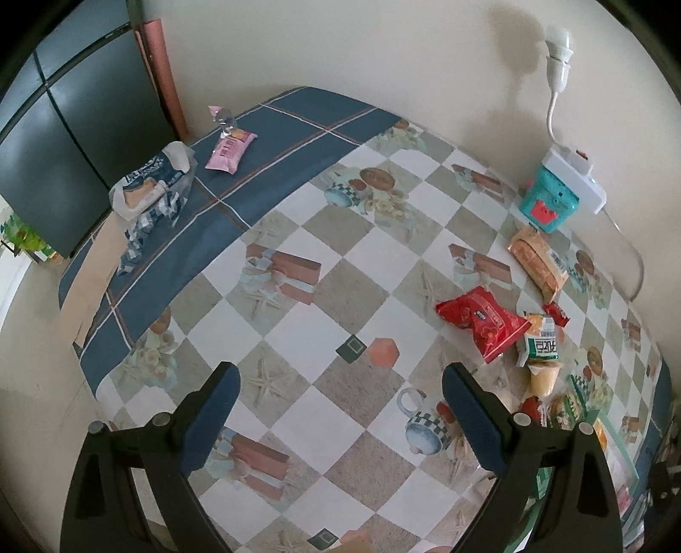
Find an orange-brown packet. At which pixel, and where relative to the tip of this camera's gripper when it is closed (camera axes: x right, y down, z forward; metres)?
(539, 262), offset (0.255, -0.073, 0.132)

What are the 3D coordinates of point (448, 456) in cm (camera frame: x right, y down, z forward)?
(10.7, 16.1, 20.5)

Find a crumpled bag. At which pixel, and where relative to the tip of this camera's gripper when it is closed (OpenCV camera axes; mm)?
[149, 183], offset (-292, -202, 167)

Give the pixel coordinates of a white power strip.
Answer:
(576,178)

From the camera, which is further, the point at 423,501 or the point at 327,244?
the point at 327,244

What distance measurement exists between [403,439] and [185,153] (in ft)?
1.560

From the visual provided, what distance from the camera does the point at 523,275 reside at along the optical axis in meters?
0.287

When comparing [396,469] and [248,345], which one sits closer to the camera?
[396,469]

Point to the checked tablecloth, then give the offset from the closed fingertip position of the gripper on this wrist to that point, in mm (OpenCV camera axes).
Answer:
(362, 272), offset (25, -56, 151)

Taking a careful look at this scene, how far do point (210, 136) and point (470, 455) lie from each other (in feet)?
2.077

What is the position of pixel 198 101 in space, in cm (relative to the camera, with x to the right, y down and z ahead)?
(-62.5, -84.5, 80.3)

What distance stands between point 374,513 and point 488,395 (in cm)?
20.2

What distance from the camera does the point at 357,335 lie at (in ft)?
0.834

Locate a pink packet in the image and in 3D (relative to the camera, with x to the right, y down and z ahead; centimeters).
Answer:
(231, 149), at (-16.3, -21.5, 32.8)

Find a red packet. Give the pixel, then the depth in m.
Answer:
[485,321], 0.218 m

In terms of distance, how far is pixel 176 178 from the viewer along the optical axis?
0.300m

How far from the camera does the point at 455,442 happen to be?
210mm

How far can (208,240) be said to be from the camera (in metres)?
0.295

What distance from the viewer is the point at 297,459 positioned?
0.204 m

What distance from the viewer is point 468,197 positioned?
0.337 metres

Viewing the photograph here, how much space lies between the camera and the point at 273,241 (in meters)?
0.295

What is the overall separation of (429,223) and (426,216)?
0.012 m
